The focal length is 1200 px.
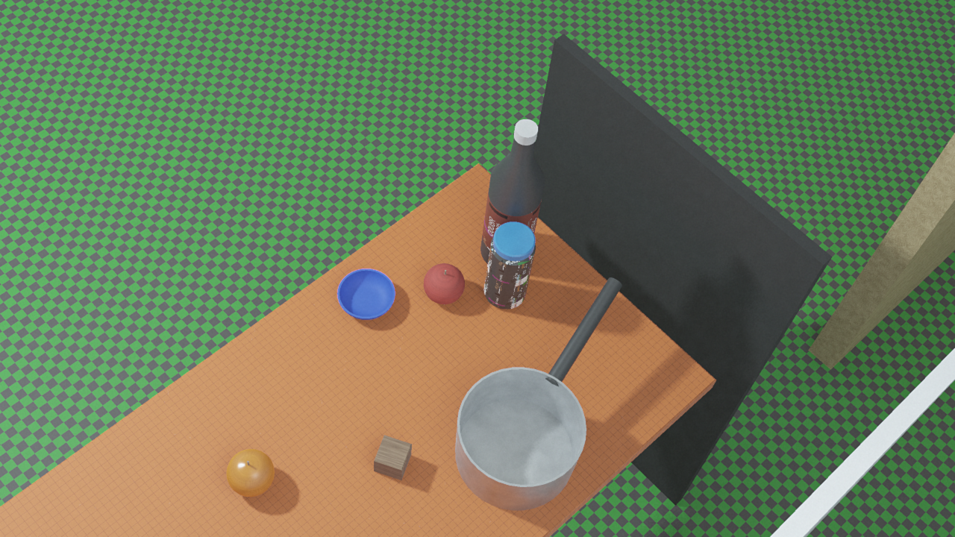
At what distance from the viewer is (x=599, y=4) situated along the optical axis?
3.167 meters

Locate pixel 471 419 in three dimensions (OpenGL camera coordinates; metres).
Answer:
(-0.008, -0.210, -1.675)

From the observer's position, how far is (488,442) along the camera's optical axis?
5.442ft

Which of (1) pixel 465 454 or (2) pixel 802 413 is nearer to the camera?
(1) pixel 465 454

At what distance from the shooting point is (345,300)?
1.752 metres

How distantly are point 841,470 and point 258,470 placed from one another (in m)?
0.764

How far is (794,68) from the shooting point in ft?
10.173

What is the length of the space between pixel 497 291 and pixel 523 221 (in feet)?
0.363

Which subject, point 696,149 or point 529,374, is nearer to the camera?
point 529,374

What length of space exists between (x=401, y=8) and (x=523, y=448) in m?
1.738

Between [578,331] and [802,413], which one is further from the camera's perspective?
[802,413]

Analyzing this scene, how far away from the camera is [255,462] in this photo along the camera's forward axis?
156.4cm

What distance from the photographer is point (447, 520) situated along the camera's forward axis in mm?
1601

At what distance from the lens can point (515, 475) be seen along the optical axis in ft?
5.370

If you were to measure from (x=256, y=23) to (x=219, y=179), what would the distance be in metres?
0.486

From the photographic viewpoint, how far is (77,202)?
273.4 cm

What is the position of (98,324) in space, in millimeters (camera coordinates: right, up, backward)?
(-814, -119, -2579)
